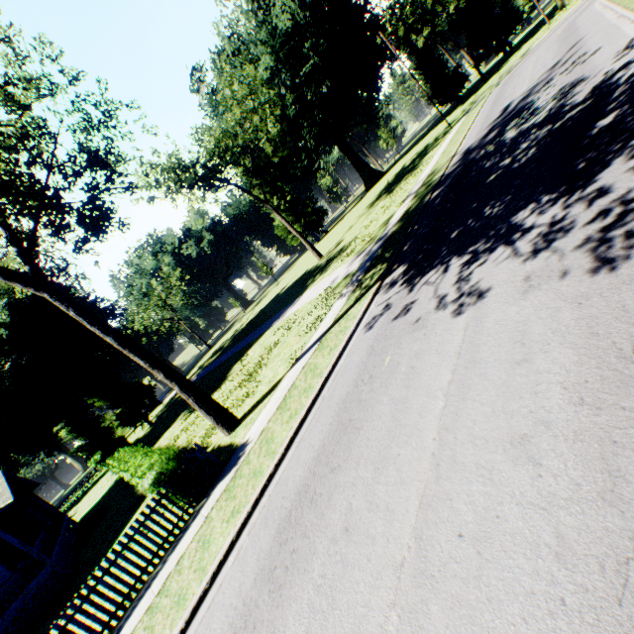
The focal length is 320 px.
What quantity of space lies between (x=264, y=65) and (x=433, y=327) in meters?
49.7

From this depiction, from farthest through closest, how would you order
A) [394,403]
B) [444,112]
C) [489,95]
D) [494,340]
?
[444,112] > [489,95] > [394,403] > [494,340]

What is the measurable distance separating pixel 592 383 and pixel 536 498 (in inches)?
57.4

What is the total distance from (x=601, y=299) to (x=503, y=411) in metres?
2.06

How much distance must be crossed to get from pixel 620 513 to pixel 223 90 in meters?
68.7

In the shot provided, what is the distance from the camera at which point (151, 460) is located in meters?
11.1

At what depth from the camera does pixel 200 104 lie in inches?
2371

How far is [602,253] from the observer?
4922mm

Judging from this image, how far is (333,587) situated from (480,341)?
4.30 meters

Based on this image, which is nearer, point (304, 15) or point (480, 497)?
point (480, 497)

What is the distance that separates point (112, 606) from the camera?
8.85 meters

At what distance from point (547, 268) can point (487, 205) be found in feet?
17.3

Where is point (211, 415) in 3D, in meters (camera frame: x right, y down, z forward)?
(-4.09, 3.82, 12.28)

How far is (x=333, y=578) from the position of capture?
4234mm

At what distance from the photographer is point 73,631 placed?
7.36m

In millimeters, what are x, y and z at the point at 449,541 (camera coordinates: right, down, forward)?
(1450, 2459, 3475)

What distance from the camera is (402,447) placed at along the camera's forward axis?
5.04 m

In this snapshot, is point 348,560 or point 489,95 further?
point 489,95

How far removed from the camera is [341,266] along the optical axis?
72.4 feet

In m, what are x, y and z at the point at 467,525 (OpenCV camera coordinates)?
(1.64, 2.27, 3.46)

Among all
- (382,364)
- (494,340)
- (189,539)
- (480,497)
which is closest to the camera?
(480,497)

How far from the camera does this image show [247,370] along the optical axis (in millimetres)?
19453

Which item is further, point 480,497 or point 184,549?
point 184,549
